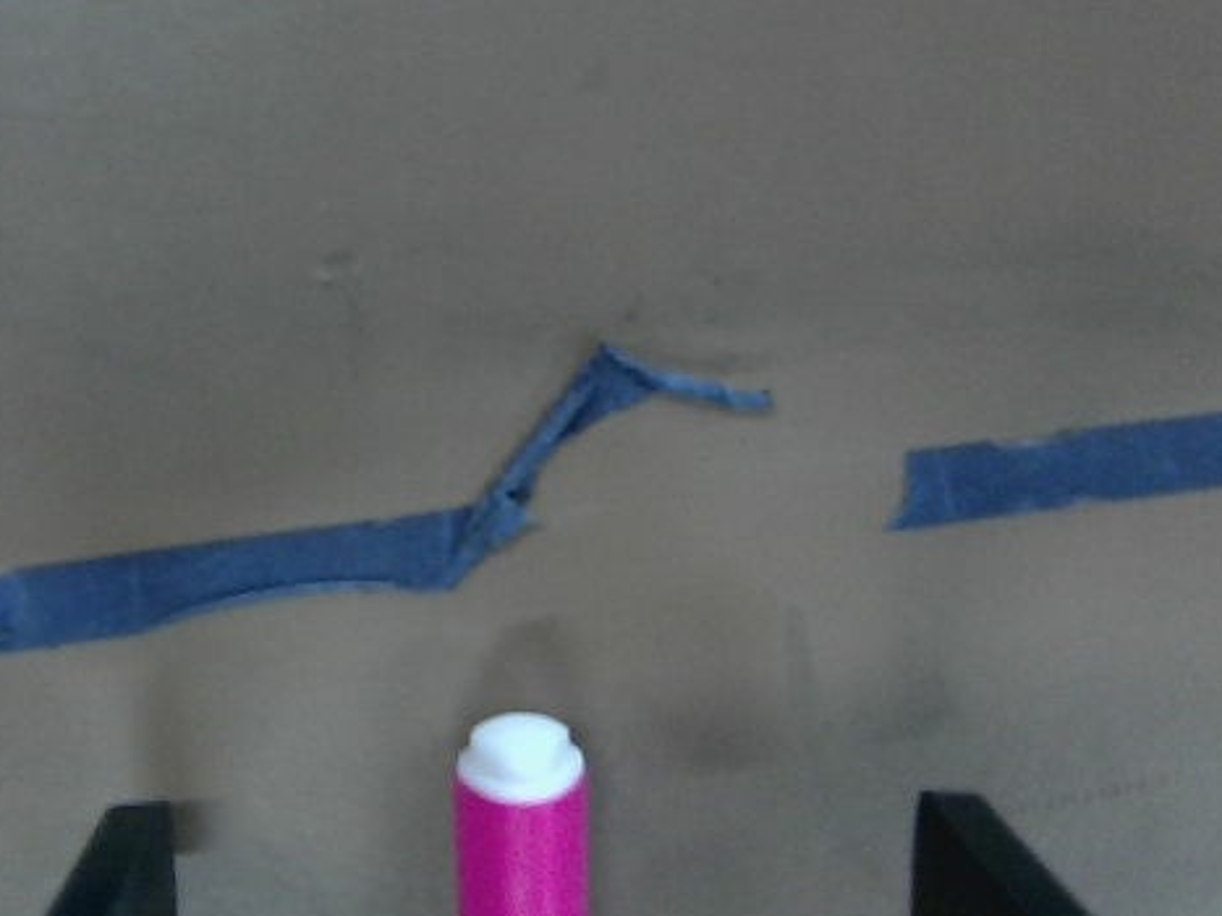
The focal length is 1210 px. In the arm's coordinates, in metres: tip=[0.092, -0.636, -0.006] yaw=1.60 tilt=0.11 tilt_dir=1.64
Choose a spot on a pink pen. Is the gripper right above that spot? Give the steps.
Pink pen: pixel (522, 872)
Going straight down, the gripper lands at: (539, 836)
Error right in the picture ≈ -0.005 m
Error up in the picture ≈ 0.003 m
Picture right, in the arm's axes = (cos(yaw), sin(yaw)) = (cos(1.60), sin(1.60)) = (-0.029, 1.000)
Picture up, in the arm's axes = (-sin(yaw), cos(yaw)) = (-1.000, -0.029)
Move = error right * picture right + error up * picture up = -0.005 * (-0.029, 1.000) + 0.003 * (-1.000, -0.029) = (-0.003, -0.005) m
Target = tip + move = (0.092, -0.636) + (-0.003, -0.005) = (0.089, -0.641) m
Length of the move = sqrt((-0.003)^2 + (-0.005)^2) = 0.006 m
Lined up (within 0.02 m)? 0.006 < 0.02, so yes
